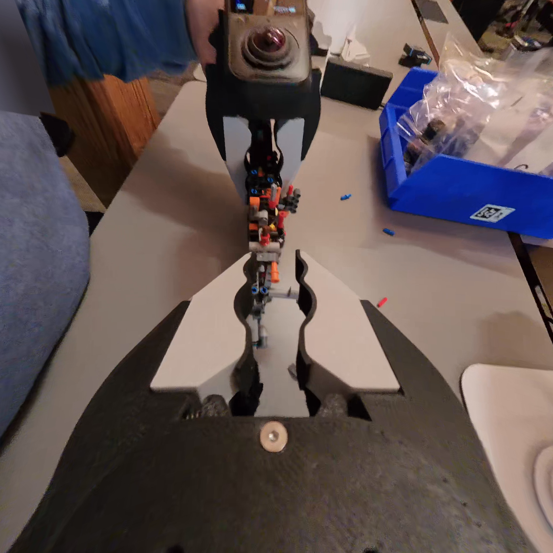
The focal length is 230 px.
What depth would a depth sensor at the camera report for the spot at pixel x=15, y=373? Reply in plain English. Looks like 0.182 metres.
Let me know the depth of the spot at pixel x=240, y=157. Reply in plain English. 0.229 metres or so.
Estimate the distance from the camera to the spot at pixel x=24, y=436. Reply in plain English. Around 0.193 metres.
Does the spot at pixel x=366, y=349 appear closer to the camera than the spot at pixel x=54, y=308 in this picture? Yep.
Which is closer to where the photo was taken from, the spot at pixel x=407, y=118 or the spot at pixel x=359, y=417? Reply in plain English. the spot at pixel x=359, y=417
